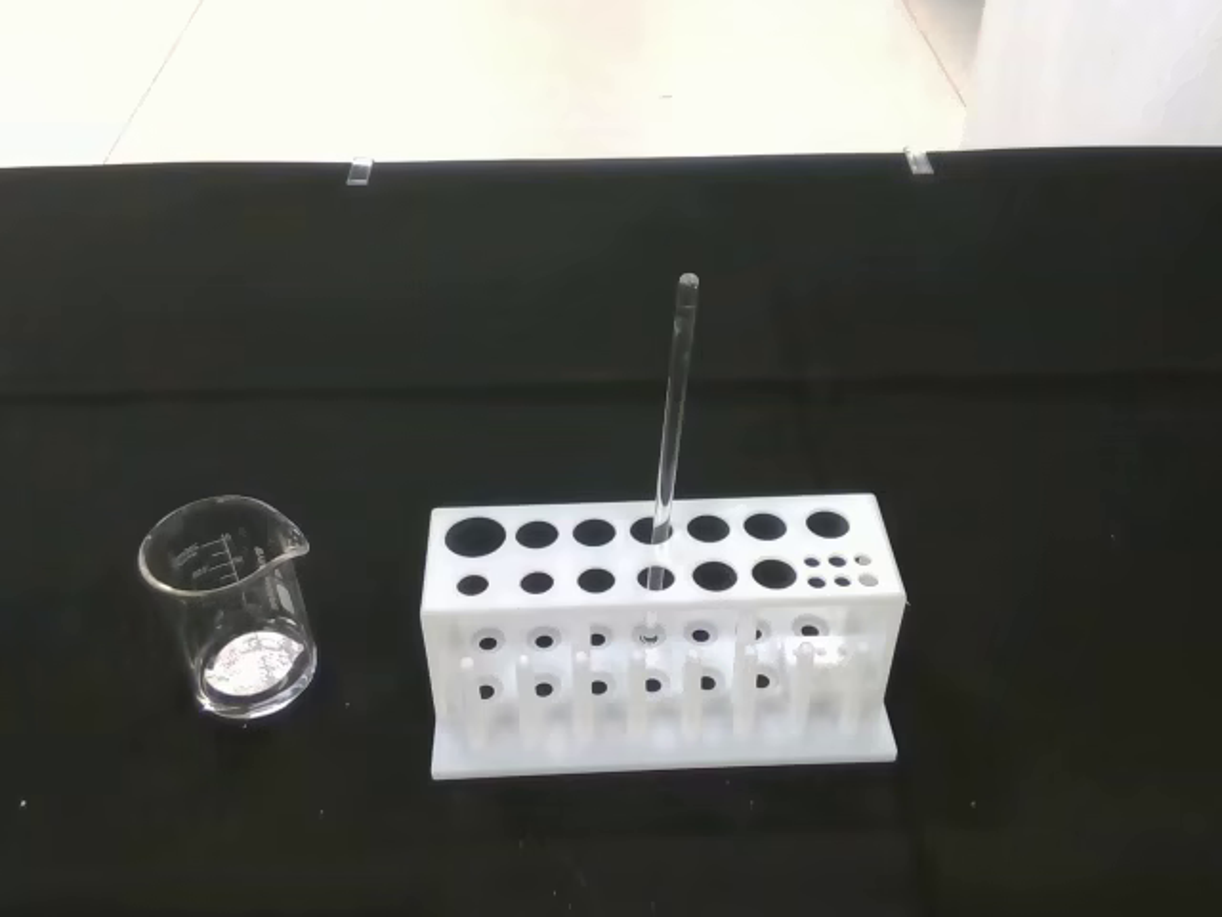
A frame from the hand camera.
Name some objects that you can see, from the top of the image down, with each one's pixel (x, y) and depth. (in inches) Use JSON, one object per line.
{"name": "glass stirring rod", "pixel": [688, 285], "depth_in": 18.2}
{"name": "clear glass beaker", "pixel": [220, 568], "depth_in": 24.1}
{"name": "white test tube rack", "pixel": [560, 639], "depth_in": 22.0}

